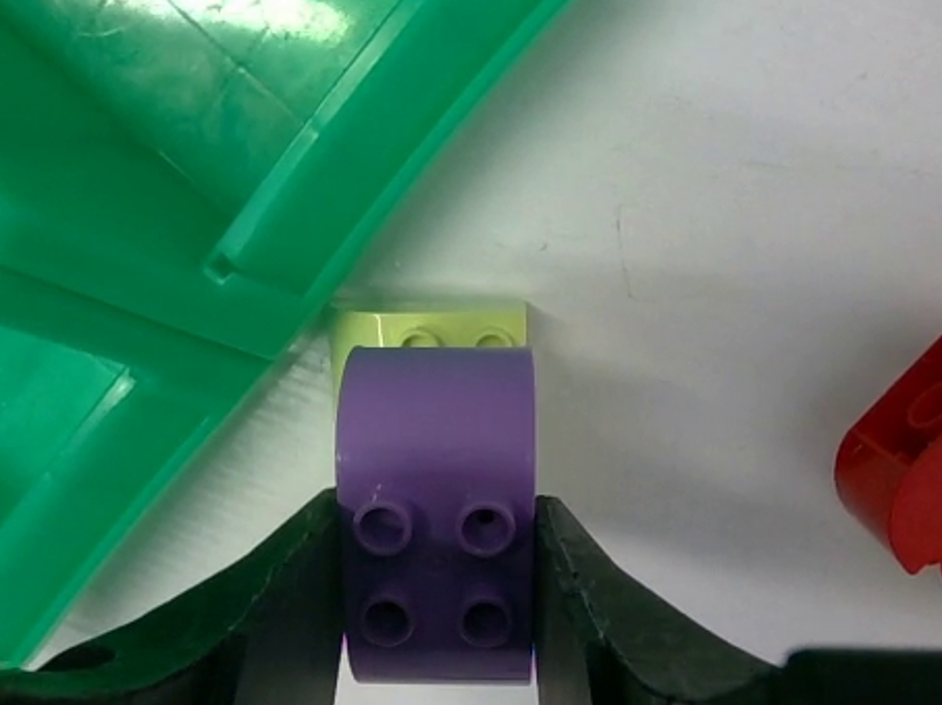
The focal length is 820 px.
Which way, closer to the camera or farther from it, must the purple lego at pixel column 437, row 423 be carried to arrive at the yellow lego at pixel column 396, row 325?
Farther

With the purple lego at pixel column 437, row 423 as the fixed target, is the green tray at pixel column 100, row 148 moved down or up in the image?
Down

Which horizontal direction does the green tray at pixel column 100, row 148 take toward the yellow lego at pixel column 396, row 325 in this image, right or left?
Right

In the picture, is the green tray at pixel column 100, row 148 further left or further right than the purple lego at pixel column 437, row 423?
Left

Is the purple lego at pixel column 437, row 423 less than 74 mm wide? Yes or no?
Yes

To get the green tray at pixel column 100, row 148 onto the yellow lego at pixel column 396, row 325, is the required image direction down or up?
Down

